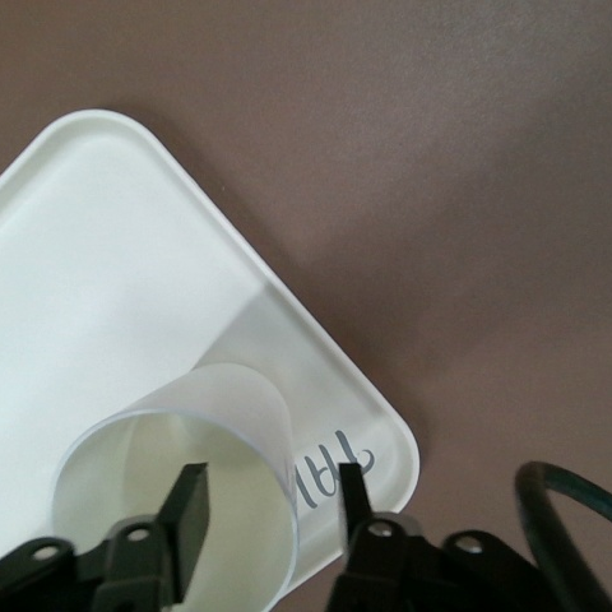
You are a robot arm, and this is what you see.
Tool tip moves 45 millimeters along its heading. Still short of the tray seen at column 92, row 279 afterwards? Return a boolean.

true

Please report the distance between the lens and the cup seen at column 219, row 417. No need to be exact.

157 millimeters

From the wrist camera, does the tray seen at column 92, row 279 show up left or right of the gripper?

left

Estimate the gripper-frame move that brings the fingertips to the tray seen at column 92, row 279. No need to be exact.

83 millimeters to the left, 65 millimeters up, 65 millimeters forward

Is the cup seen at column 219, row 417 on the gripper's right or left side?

left

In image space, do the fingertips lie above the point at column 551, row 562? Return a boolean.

true

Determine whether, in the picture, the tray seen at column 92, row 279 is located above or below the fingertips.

above

